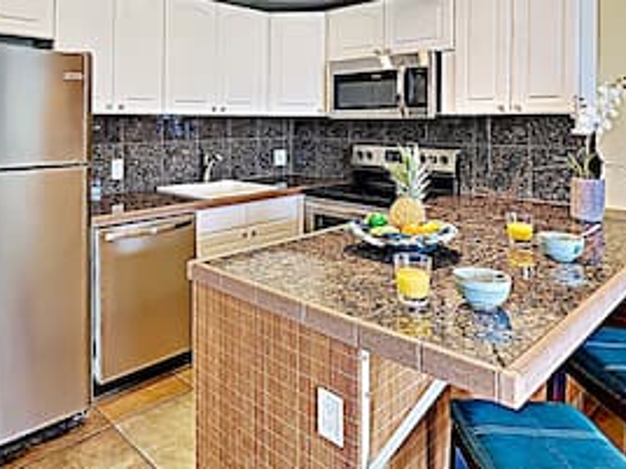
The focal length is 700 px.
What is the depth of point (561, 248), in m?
2.075
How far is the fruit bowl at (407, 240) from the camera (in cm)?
225.8
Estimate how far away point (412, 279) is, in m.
1.565
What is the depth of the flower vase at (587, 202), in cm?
284.6
